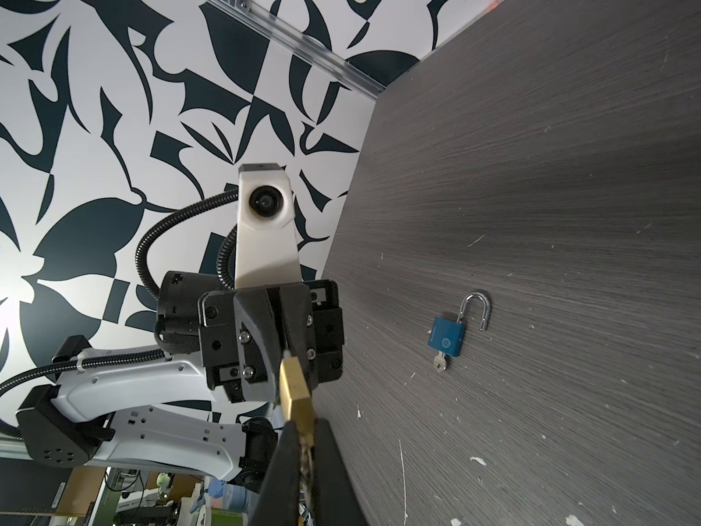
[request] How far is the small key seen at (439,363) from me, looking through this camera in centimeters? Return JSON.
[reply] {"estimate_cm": 35.9}
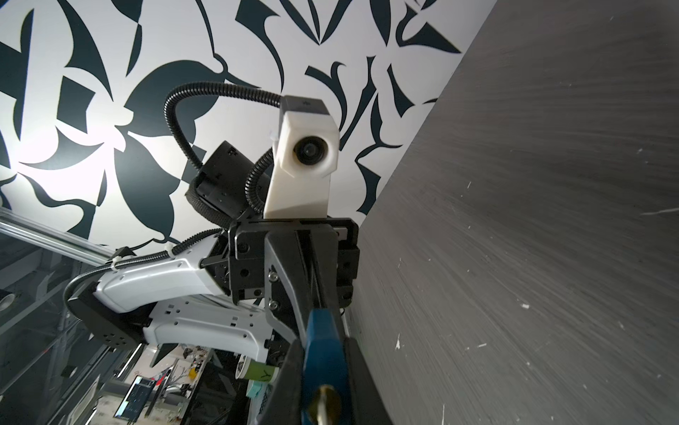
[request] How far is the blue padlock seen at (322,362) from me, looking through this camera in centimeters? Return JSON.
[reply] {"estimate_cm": 7.4}
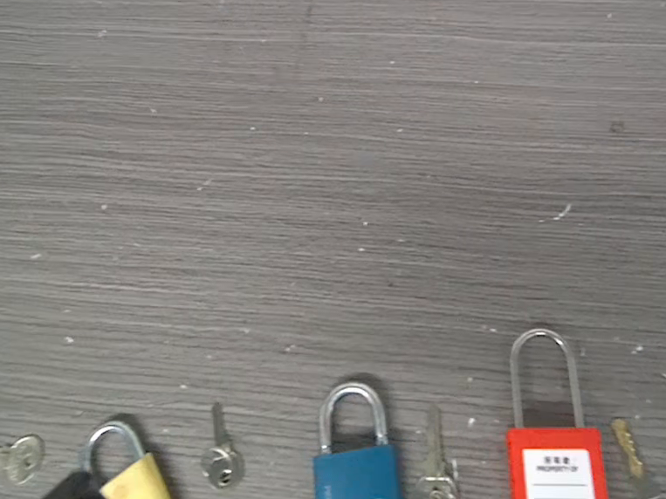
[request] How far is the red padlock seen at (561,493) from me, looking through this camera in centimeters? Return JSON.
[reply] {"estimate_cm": 24.7}
